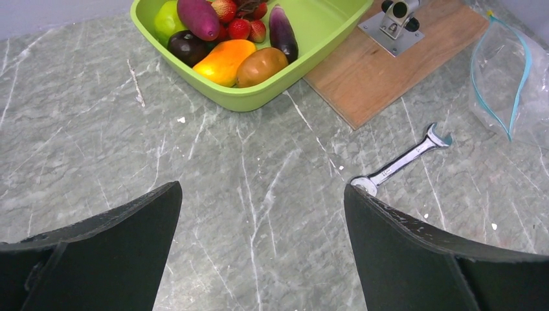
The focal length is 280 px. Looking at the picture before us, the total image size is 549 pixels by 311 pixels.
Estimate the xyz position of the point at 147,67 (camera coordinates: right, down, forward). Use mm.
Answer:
(-216, -153, 474)

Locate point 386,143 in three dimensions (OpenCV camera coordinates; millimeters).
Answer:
(186, -23, 458)

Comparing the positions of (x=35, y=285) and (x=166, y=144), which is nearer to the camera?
(x=35, y=285)

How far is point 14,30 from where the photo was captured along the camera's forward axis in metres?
0.47

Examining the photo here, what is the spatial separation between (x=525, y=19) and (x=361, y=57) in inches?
17.89

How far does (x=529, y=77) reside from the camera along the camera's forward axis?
419 mm

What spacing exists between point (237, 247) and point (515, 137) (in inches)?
20.29

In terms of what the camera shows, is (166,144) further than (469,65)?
No

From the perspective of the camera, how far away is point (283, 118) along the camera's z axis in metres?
0.46

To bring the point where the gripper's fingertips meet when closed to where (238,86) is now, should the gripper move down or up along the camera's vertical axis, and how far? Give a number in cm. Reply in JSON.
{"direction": "up", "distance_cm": 12.3}

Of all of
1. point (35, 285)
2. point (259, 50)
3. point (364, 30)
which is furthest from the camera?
point (364, 30)

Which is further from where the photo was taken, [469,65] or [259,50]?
[469,65]

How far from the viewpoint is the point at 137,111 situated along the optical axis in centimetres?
43.7

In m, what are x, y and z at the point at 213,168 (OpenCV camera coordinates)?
(-0.089, 0.017, 0.410)

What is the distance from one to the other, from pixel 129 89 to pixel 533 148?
699 mm

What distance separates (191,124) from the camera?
0.44m

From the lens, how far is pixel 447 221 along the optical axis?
0.41m

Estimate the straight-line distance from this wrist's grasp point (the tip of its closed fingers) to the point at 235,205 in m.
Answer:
0.25

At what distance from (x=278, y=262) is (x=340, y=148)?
199mm

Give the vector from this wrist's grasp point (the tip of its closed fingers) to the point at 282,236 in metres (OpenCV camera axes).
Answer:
(0.018, 0.090, 0.230)

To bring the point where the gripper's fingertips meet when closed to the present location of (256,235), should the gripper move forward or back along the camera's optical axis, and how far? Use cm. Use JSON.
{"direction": "forward", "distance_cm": 22.7}

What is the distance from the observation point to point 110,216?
95 mm

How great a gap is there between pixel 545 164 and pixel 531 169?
0.106 ft

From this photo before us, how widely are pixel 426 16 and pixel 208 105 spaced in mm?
499

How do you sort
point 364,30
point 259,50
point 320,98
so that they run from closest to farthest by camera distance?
point 259,50, point 320,98, point 364,30

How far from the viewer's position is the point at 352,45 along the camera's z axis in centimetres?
52.5

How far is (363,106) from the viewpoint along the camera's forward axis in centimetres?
46.8
